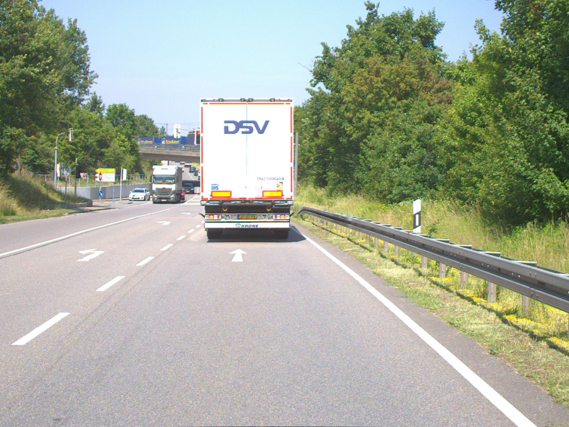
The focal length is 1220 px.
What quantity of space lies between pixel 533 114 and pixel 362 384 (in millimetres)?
20482

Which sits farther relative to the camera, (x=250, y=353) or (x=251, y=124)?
(x=251, y=124)

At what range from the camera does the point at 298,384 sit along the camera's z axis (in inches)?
371

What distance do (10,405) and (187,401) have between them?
4.06 feet

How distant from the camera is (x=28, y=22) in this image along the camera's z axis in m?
68.1

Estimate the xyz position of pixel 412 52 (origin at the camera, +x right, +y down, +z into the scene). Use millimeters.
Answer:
(8014, -10005, 76144)

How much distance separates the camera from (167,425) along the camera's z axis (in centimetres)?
781

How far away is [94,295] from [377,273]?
6.13 m

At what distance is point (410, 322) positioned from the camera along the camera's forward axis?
44.7ft

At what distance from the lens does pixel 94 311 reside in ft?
47.8

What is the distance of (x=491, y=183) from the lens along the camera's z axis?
30855 mm

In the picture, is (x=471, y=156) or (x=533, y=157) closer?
(x=533, y=157)

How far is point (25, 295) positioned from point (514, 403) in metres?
9.36

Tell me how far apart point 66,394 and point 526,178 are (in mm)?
19194

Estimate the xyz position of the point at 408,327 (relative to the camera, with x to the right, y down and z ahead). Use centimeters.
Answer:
(133, 122, 1317)

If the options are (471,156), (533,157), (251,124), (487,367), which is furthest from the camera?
(471,156)

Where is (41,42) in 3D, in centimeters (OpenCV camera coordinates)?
(-1377, -958, 6880)

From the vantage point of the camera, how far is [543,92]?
26.7m

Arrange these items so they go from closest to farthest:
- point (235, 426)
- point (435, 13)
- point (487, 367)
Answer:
1. point (235, 426)
2. point (487, 367)
3. point (435, 13)

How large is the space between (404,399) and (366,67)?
67.4 metres

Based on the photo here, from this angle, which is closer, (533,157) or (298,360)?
(298,360)

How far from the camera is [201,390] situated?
9.10m

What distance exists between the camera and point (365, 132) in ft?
228
